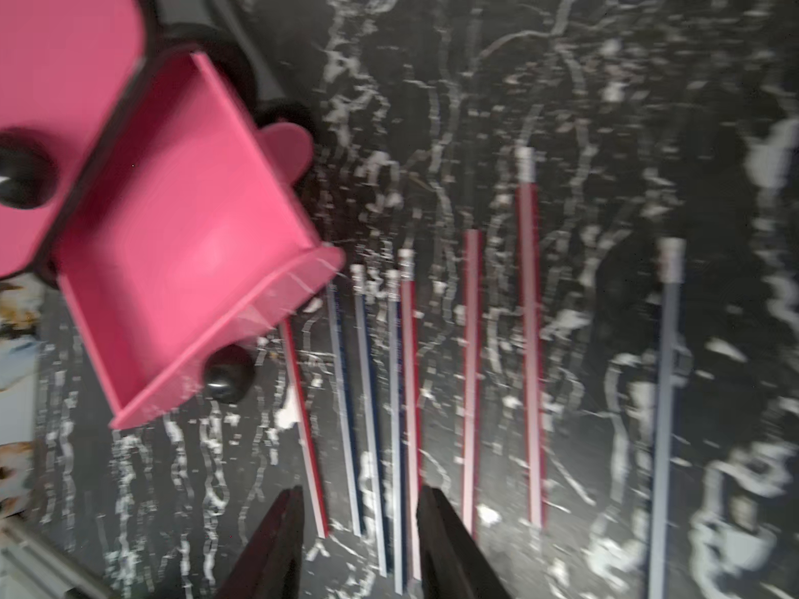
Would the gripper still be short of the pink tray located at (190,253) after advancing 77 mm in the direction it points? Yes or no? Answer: Yes.
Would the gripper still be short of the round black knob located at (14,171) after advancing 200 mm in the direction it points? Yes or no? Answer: No.
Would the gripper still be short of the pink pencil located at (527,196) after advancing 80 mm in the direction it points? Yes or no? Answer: Yes.
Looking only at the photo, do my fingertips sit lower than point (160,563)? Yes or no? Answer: No.
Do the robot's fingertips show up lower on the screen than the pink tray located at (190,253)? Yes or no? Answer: Yes.
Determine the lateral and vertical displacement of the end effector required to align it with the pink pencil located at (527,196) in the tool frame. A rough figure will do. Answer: It's 9 cm right and 6 cm up in the gripper's frame.
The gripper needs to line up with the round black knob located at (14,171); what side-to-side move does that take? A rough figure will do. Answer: 15 cm left.
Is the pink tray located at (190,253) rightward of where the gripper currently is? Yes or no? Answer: No.
